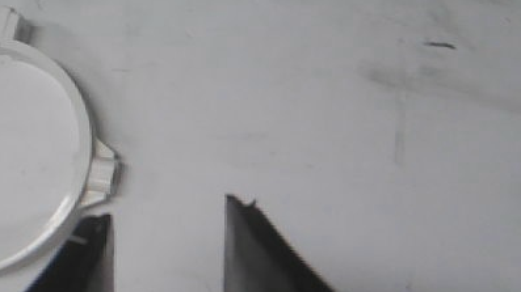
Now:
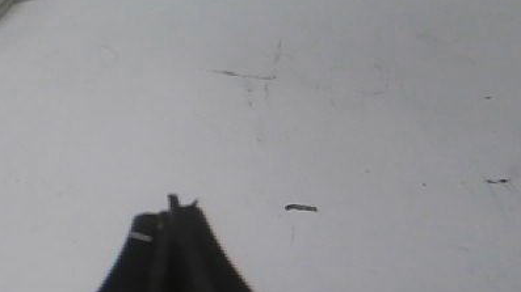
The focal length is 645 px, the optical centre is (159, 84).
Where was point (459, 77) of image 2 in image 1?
out of view
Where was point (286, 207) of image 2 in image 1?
out of view
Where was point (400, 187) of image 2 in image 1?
out of view
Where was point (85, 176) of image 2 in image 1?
out of view
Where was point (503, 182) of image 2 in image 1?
out of view
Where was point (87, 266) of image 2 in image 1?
out of view
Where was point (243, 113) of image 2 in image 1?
out of view
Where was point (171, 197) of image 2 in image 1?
out of view
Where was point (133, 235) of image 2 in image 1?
on the gripper
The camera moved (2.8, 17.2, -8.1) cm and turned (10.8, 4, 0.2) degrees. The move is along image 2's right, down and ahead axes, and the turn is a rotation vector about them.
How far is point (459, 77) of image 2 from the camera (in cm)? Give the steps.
Match in image 1: out of view, so can't triangulate
Depth by eye ≈ 35.3 cm
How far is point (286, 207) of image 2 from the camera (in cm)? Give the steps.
Match in image 1: out of view, so can't triangulate
Depth by eye ≈ 32.2 cm
